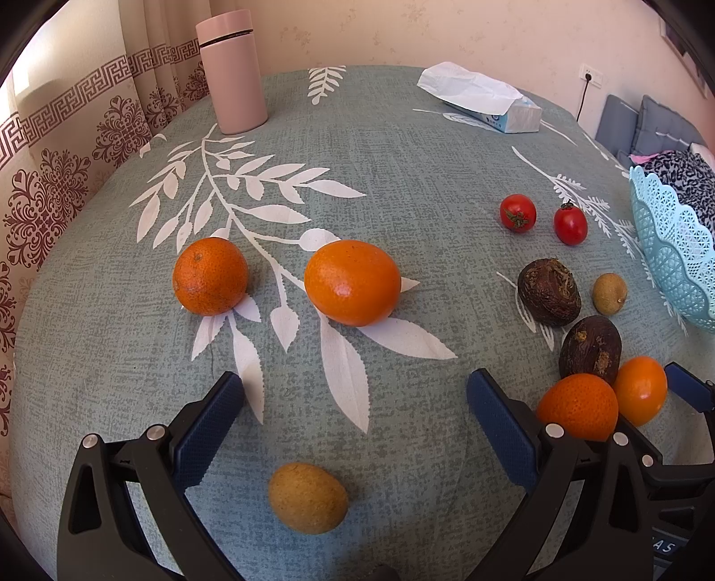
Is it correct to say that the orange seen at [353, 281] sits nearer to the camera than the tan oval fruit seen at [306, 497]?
no

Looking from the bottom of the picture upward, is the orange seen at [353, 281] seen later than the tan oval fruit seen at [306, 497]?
yes

